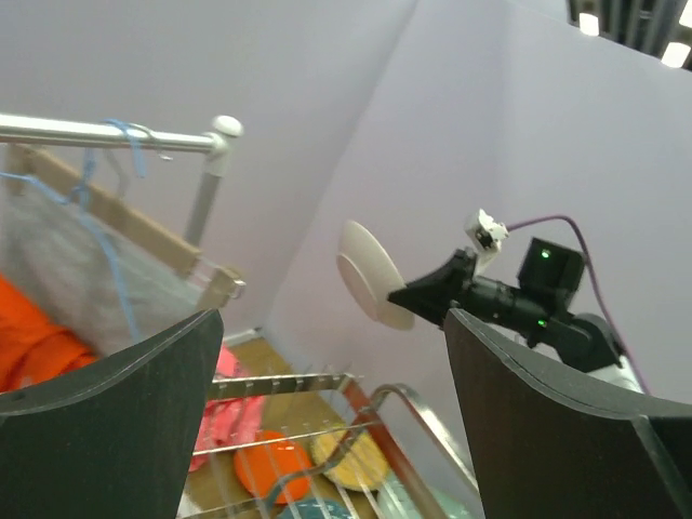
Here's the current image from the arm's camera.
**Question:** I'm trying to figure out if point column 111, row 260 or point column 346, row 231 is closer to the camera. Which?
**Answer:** point column 111, row 260

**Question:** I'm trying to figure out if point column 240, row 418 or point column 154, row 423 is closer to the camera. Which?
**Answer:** point column 154, row 423

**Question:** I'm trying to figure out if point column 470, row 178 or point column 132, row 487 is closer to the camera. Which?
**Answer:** point column 132, row 487

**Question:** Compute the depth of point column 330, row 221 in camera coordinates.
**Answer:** around 105cm

